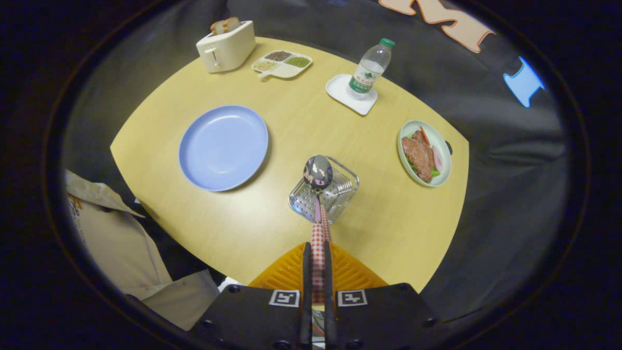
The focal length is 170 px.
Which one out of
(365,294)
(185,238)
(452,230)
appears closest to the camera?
(365,294)

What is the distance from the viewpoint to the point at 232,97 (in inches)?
15.28

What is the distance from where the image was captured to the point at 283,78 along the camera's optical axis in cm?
42.0

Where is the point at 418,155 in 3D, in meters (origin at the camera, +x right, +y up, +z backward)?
(0.272, 0.058, -0.371)

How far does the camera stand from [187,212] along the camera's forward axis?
307mm

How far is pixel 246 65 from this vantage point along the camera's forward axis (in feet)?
1.383

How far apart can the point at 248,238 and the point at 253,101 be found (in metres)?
0.377

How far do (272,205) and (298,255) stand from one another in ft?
0.740

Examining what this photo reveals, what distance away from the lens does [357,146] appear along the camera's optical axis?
39.3cm

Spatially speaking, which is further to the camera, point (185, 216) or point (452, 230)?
point (452, 230)

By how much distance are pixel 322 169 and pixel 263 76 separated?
393mm

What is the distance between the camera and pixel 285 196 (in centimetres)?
34.2

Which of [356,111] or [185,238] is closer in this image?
[185,238]

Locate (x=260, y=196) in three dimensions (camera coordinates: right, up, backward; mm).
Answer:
(-103, -50, -337)

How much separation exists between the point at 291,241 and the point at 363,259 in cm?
16.5

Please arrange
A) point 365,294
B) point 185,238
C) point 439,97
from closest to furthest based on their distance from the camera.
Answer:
1. point 365,294
2. point 185,238
3. point 439,97

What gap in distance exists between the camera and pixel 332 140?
389 mm

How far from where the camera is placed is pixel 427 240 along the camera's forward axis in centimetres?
34.5

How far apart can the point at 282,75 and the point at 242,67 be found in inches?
6.40

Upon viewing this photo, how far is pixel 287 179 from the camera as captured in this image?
35.4 cm

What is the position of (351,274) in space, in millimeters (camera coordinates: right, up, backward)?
(25, -72, -89)

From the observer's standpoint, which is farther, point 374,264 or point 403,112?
point 403,112

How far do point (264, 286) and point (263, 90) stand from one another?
482mm
